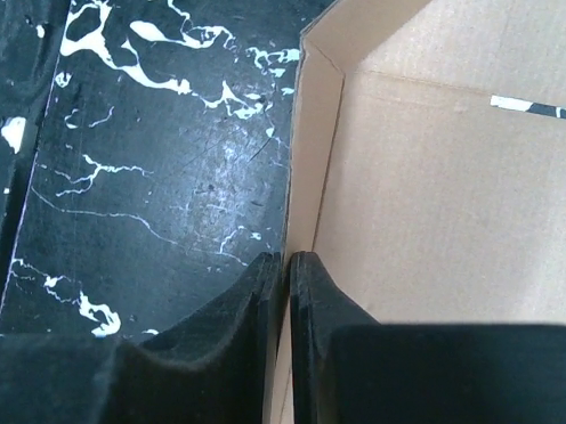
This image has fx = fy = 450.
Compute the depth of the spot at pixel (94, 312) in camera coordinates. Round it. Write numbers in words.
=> twenty-one centimetres
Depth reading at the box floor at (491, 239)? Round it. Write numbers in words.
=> eighteen centimetres
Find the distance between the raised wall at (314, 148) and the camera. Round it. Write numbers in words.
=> eighteen centimetres
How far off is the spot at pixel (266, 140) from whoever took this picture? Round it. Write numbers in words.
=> nineteen centimetres
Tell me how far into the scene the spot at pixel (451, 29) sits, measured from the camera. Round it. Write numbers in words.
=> seventeen centimetres
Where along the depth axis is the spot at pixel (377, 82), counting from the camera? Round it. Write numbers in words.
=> eighteen centimetres
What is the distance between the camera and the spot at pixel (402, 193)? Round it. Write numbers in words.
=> eighteen centimetres
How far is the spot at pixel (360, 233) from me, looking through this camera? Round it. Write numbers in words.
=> nineteen centimetres
